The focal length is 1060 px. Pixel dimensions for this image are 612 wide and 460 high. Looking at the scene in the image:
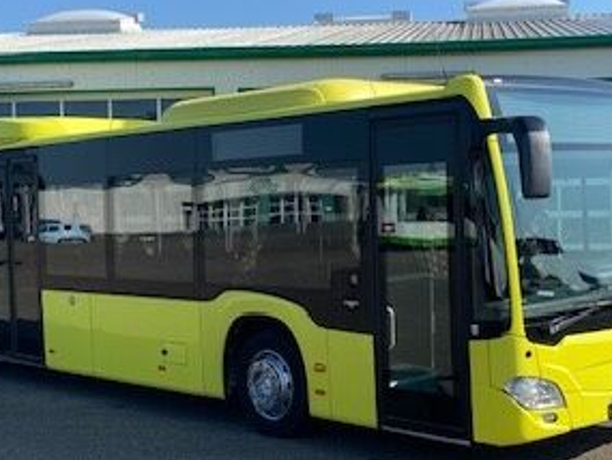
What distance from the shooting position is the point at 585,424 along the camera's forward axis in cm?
666

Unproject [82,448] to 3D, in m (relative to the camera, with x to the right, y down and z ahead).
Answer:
(-1.66, 1.63, 8.08)

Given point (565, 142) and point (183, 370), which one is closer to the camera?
point (565, 142)

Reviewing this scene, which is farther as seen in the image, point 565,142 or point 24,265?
point 24,265

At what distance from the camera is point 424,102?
6.96 metres

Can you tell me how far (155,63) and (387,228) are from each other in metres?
9.78

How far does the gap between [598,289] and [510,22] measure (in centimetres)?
1383

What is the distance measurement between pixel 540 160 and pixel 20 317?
22.4 feet

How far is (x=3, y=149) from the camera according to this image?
452 inches

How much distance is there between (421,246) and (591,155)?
133 cm

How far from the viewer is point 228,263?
28.0 feet

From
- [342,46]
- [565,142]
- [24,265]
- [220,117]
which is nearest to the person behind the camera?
[565,142]

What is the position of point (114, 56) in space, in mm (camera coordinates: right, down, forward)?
(-2853, -2595, 16149)

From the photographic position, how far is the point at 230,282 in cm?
852

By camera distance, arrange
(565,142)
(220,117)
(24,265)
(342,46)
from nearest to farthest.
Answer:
(565,142)
(220,117)
(24,265)
(342,46)

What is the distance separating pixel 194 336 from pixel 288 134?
1984 mm

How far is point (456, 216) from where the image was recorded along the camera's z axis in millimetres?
6618

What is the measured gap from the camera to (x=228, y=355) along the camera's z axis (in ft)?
28.3

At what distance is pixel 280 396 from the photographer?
26.8ft

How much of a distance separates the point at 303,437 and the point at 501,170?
9.29 ft

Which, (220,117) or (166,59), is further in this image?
(166,59)

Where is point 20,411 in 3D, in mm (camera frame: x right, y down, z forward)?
(-2533, 1616, 9650)

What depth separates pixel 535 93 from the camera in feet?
22.7
